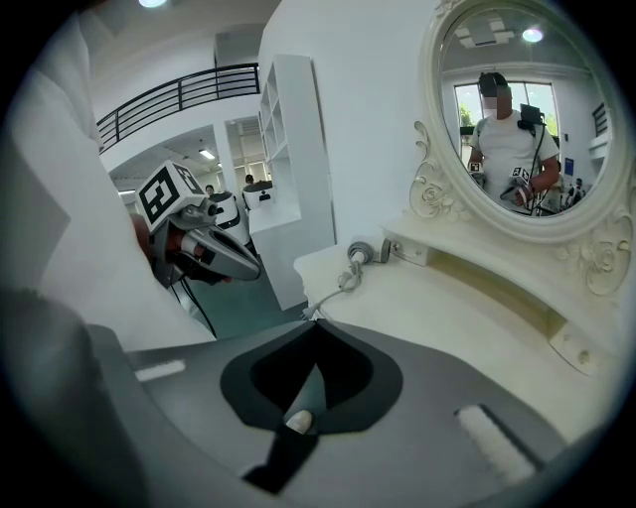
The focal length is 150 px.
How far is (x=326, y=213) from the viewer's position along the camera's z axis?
1088 millimetres

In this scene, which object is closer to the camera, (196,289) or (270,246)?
(270,246)

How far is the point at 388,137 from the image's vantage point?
47.9 centimetres

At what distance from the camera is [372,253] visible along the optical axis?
0.42m

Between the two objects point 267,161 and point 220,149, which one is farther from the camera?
point 220,149

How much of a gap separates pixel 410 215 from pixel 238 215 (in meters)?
2.25

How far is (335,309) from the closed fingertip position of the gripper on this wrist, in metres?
0.24

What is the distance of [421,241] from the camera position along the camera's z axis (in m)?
0.36

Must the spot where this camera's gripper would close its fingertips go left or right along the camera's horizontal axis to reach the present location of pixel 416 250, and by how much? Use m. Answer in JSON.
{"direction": "right", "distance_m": 0.294}

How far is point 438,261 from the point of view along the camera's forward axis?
0.38 metres

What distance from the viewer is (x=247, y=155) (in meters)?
3.46

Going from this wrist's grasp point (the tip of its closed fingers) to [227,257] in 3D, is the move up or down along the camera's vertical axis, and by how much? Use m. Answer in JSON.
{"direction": "up", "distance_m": 0.046}

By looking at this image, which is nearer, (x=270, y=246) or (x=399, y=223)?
(x=399, y=223)

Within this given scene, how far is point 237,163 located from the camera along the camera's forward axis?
134.77 inches

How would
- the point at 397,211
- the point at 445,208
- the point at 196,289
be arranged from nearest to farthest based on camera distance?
the point at 445,208 → the point at 397,211 → the point at 196,289

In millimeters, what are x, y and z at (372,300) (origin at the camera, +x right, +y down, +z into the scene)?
(125, 113, 329)

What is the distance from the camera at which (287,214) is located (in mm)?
1171

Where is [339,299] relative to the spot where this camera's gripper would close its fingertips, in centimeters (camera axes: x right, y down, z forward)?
(5.8, 6.1, 24.3)

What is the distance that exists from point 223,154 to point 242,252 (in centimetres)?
307.1

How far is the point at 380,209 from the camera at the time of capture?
67.5 cm

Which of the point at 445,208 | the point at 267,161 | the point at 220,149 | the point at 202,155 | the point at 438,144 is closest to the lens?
the point at 438,144

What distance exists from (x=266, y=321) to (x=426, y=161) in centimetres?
143.5

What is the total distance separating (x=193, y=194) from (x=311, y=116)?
1029 millimetres

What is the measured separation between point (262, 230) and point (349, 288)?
770mm

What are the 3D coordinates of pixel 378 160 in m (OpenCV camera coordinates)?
(0.262, -0.402, 0.575)

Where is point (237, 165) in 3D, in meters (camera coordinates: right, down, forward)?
(-2.188, -2.335, 3.435)

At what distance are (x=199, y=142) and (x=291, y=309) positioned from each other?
4.43 metres
